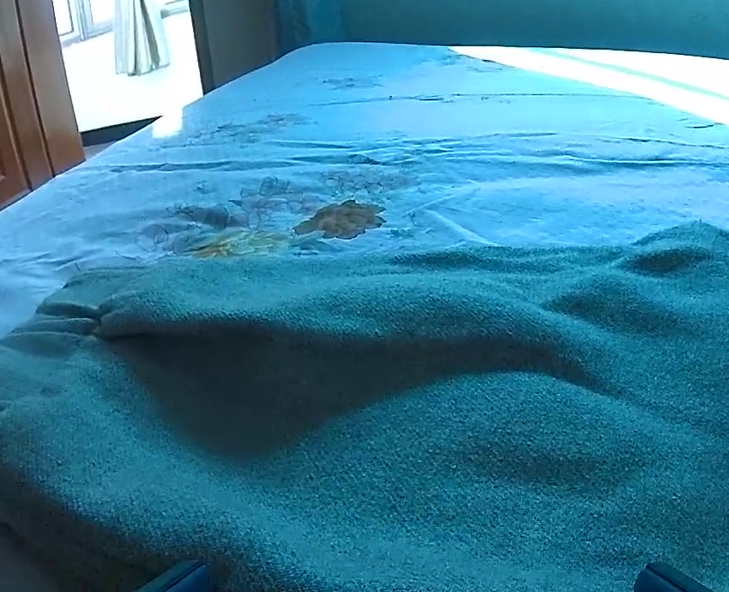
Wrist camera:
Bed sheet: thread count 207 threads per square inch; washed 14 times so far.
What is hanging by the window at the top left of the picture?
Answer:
A pale curtain
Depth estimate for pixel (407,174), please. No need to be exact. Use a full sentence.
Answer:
Pixel (407,174) lies at roughly 0.51 metres from the camera.
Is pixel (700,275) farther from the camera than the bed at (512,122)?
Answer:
no
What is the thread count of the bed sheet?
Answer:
The bed sheet has a thread count of 207 threads per square inch.
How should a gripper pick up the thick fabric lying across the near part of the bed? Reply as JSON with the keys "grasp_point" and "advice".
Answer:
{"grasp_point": "a raised fold or edge of the fabric", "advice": "Pinch it gently and lift slowly so the sheet underneath isn't caught."}
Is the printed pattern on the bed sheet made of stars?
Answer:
No, it's a floral pattern.
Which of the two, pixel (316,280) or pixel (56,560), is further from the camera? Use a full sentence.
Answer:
Checking pixel (316,280) against pixel (56,560), the farther from the camera turns out to be pixel (316,280).
